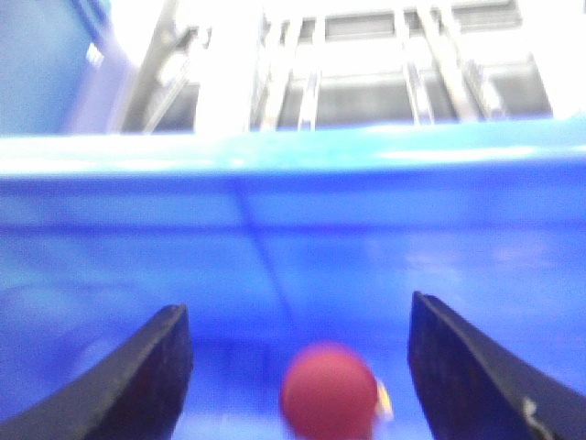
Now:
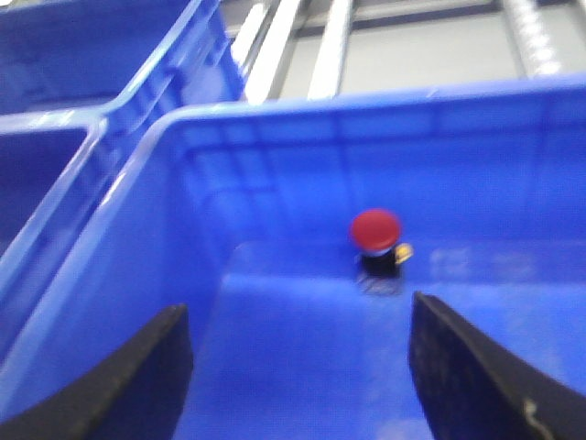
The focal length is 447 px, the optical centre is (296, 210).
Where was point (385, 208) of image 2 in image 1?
[343, 311]
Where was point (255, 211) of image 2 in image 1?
[105, 309]
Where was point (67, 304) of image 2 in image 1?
out of view
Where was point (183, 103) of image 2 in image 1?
out of view
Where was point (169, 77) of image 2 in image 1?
out of view
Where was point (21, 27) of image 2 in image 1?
out of view
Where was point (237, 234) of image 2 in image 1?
[82, 334]
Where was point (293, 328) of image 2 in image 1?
out of view
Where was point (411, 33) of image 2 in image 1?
out of view
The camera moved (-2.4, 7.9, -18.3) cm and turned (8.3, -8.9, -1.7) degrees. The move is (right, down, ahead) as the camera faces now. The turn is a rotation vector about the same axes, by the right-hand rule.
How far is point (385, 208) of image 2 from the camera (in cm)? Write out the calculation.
Same point in image 1: (343, 311)
Lens distortion: small
With the camera's turn undone = (343, 311) rotated by (-8.3, 8.9, 1.7) degrees = (415, 389)
Parallax in y = 389 - 208 = 181 px
Pixels from centre = 389 - 210 = 179 px
Depth = (focal length * move down - pixels from centre * move ahead) / parallax = (447 * 7.9 - 179 * (-18.3)) / 181 = (3531.3 - (-3275.7)) / 181 = 6807 / 181 = 37.6 cm
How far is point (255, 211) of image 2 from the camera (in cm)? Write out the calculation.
Same point in image 1: (105, 309)
Lens distortion: small
With the camera's turn undone = (105, 309) rotated by (-8.3, 8.9, 1.7) degrees = (173, 368)
Parallax in y = 368 - 211 = 157 px
Pixels from centre = 368 - 210 = 158 px
Depth = (focal length * move down - pixels from centre * move ahead) / parallax = (447 * 7.9 - 158 * (-18.3)) / 157 = (3531.3 - (-2891.4)) / 157 = 6422.7 / 157 = 40.9 cm
